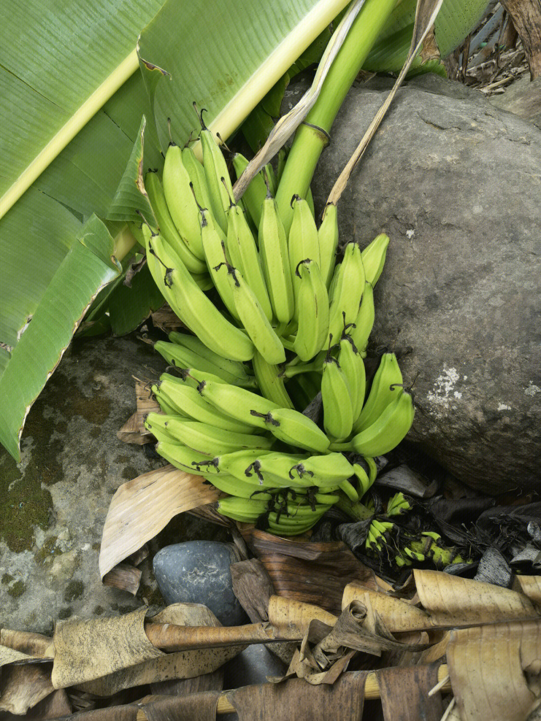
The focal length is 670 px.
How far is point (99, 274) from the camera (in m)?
0.765
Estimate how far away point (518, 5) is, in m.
1.113
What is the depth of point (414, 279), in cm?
83.5
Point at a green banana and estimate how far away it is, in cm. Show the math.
Position in the image: (194, 302)
Opposite edges: (143, 226), (241, 359)
Apparent size = sqrt((241 - 143)**2 + (359 - 226)**2) = 165 px
Physical size ~ 18.4 cm
Depth = focal length * physical size / apparent size = 670 * 18.4 / 165 = 74.7 cm
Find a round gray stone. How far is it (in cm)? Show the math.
Position in the image: (200, 577)
Opposite edges: (161, 548), (247, 622)
Apparent size = sqrt((247 - 161)**2 + (622 - 548)**2) = 113 px
Physical size ~ 13.8 cm
Depth = focal length * physical size / apparent size = 670 * 13.8 / 113 = 81.8 cm
